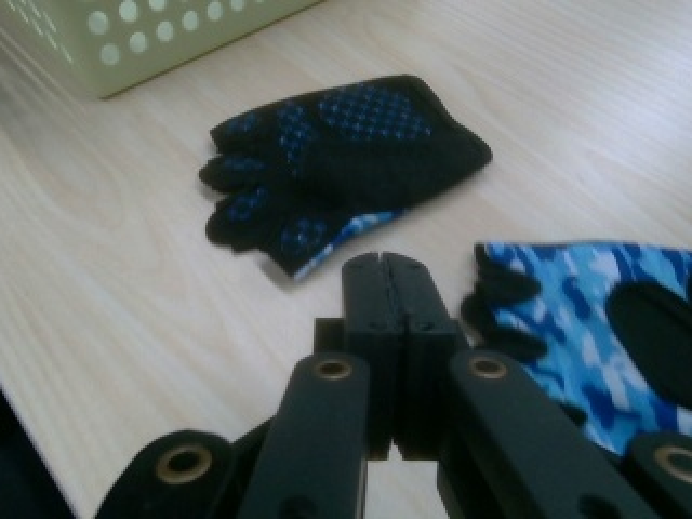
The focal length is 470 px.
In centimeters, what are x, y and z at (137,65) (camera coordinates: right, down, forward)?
(-10.5, -9.8, 23.4)

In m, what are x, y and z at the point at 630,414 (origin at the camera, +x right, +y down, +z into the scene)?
(0.089, 0.049, 0.149)

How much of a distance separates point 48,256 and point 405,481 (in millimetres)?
157

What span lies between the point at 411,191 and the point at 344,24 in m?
0.145

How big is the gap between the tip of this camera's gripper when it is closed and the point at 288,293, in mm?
74

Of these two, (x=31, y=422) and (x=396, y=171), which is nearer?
(x=31, y=422)

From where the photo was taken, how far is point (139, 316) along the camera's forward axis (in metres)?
0.170

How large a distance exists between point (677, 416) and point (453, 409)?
11.9 centimetres

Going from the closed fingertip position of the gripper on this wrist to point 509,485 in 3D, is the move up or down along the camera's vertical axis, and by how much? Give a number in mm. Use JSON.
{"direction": "down", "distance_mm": 18}

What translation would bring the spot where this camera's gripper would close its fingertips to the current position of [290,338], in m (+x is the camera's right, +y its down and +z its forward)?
(-0.026, 0.022, 0.057)

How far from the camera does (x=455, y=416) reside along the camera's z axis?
0.221ft

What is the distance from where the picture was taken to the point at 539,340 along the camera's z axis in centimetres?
16.4

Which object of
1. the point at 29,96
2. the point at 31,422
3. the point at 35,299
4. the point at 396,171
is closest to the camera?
the point at 31,422

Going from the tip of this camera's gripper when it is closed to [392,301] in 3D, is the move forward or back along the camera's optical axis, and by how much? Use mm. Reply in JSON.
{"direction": "back", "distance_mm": 23}

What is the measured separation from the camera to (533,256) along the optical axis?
0.184 meters

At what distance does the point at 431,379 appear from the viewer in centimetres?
7.7

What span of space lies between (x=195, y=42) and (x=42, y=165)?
10.2 cm

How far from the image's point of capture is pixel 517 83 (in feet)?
0.866

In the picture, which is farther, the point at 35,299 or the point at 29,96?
the point at 29,96

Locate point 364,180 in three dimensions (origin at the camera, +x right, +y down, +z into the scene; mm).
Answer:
(8, -33, 197)

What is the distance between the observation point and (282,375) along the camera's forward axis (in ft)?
0.533

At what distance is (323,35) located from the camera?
0.278m

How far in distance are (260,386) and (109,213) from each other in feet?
0.332

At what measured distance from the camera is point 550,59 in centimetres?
27.9

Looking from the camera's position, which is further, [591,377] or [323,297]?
[323,297]

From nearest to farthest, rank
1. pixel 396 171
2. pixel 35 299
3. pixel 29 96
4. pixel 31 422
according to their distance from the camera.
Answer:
pixel 31 422 < pixel 35 299 < pixel 396 171 < pixel 29 96

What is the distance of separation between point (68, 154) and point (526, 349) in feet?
0.696
